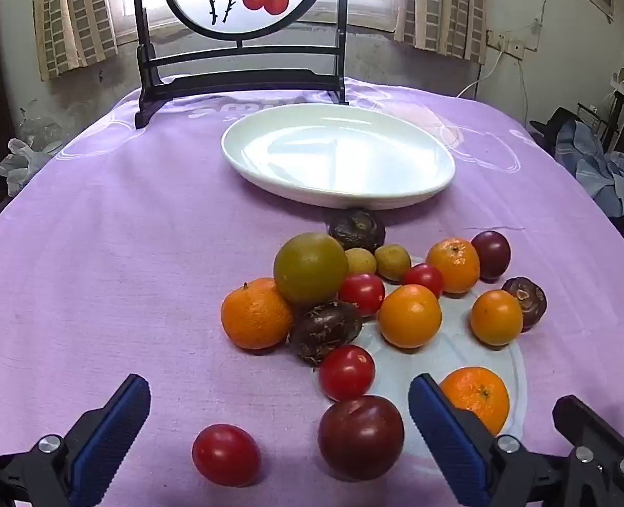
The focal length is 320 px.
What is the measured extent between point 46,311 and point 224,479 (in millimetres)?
192

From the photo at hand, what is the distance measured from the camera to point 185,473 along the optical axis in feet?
0.396

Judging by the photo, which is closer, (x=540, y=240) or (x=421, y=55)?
(x=540, y=240)

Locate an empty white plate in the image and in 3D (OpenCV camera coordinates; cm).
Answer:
(337,155), at (3.1, -11.4, 35.6)

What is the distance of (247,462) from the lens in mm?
113

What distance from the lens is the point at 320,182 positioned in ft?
1.015

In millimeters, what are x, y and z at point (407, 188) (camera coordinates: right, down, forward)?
(99, -68, 312)

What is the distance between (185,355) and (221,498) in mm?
88

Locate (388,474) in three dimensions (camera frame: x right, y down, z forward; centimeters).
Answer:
(4.2, 11.0, 12.9)

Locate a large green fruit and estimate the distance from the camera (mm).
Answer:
(310,266), 152 mm

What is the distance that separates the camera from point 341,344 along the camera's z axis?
0.161 m

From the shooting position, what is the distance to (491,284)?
0.763 ft

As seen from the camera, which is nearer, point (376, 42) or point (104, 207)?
point (104, 207)

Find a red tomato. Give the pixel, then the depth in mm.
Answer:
(227, 454), 111 mm

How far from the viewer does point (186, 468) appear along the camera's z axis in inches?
4.83

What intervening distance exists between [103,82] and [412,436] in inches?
55.54

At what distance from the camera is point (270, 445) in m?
0.138

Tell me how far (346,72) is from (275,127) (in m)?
0.852

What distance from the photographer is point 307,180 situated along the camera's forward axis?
1.017 ft

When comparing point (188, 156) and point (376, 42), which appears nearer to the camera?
point (188, 156)
